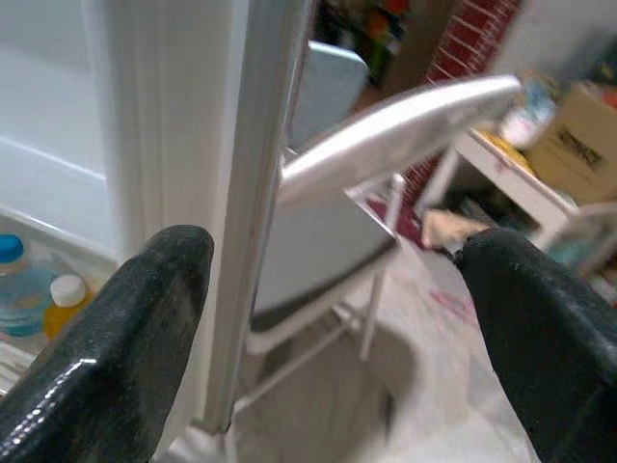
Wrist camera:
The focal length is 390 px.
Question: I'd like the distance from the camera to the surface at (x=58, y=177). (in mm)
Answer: Depth: 306 mm.

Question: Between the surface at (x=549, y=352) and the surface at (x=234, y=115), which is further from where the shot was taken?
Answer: Looks like the surface at (x=234, y=115).

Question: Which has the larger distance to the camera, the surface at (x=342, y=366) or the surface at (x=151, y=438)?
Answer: Looks like the surface at (x=342, y=366).

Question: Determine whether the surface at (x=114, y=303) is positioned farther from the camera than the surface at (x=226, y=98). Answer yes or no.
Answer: No

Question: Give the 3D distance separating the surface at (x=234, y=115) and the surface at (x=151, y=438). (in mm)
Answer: Estimated: 210 mm.

